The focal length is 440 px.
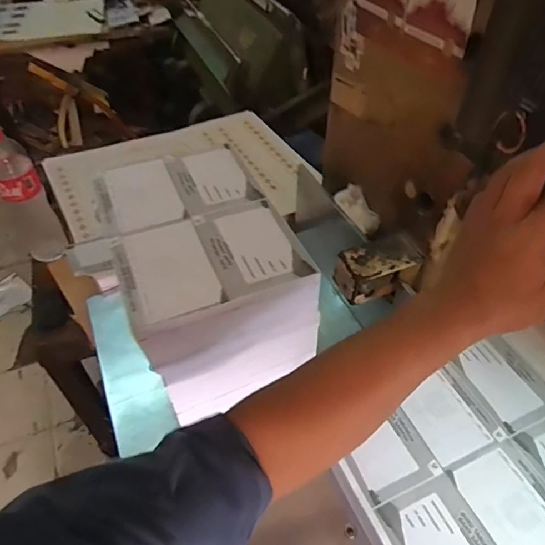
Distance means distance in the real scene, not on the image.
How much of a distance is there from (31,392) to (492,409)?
1.637m

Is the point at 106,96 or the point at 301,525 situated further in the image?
the point at 106,96

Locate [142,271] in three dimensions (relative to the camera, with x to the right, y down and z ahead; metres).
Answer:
(-0.149, -0.001, 0.501)

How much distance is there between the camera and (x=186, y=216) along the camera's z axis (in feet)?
1.880

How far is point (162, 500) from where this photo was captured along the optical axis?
0.862 ft

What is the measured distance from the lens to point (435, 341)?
333 millimetres

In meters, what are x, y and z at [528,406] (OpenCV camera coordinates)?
(0.360, 0.189, 0.606)

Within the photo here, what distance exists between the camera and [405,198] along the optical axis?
0.616 meters

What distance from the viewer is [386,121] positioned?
613 mm

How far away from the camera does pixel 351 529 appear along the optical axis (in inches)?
21.27

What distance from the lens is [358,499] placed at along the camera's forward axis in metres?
0.521

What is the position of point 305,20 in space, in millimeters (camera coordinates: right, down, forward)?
(94, -716, 1288)

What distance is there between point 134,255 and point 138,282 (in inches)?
1.77

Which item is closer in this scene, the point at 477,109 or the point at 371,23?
the point at 477,109

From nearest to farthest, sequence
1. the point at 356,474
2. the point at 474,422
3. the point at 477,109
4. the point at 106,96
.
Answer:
the point at 477,109
the point at 356,474
the point at 474,422
the point at 106,96

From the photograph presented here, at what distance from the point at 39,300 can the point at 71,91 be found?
1.372 metres

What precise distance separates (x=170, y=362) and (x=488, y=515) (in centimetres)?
42.2

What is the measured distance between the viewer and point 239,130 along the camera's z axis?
46.27 inches

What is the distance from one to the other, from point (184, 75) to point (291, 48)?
844 millimetres

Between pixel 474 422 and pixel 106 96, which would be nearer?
pixel 474 422

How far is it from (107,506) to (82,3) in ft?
7.200

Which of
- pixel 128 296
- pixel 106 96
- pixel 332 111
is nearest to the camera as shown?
pixel 128 296

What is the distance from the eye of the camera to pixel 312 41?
4.326 ft
